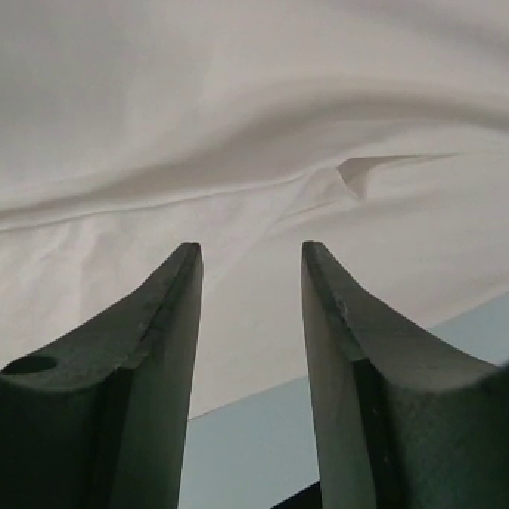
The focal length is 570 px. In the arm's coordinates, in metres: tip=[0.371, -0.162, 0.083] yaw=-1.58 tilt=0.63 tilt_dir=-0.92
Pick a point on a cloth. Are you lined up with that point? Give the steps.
Cloth: at (22, 109)
Where the gripper would land if it went straight down: (161, 159)
Error right in the image: about -0.041 m
Error up in the image: about 0.028 m
Image right, in the arm's axes = (cos(yaw), sin(yaw)) = (cos(-1.58), sin(-1.58)) = (-0.009, -1.000)
Image up, in the arm's axes = (-sin(yaw), cos(yaw)) = (1.000, -0.009)
Move = error right * image right + error up * image up = -0.041 * (-0.009, -1.000) + 0.028 * (1.000, -0.009) = (0.028, 0.041) m
Target = tip + move = (0.371, -0.162) + (0.028, 0.041) = (0.399, -0.121) m
Length of the move = sqrt(0.028^2 + 0.041^2) = 0.050 m
Lined up (within 0.02 m)? 0.050 >= 0.02, so no
